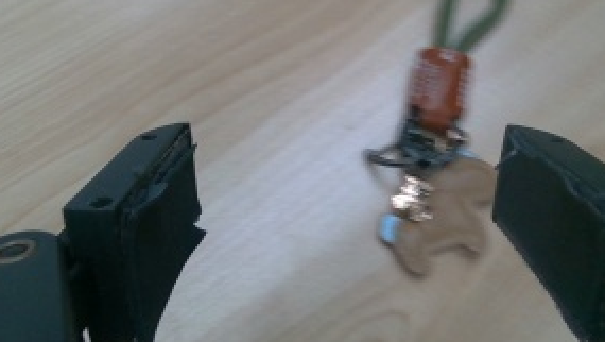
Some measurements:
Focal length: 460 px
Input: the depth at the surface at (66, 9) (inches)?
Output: About 9.2 in.
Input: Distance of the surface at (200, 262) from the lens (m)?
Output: About 0.187 m.
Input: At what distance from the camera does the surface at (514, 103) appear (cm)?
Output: About 21.3 cm.
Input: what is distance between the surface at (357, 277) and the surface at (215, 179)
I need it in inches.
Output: About 2.9 in.
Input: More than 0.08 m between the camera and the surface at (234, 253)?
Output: Yes.
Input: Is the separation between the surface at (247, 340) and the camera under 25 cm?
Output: Yes.
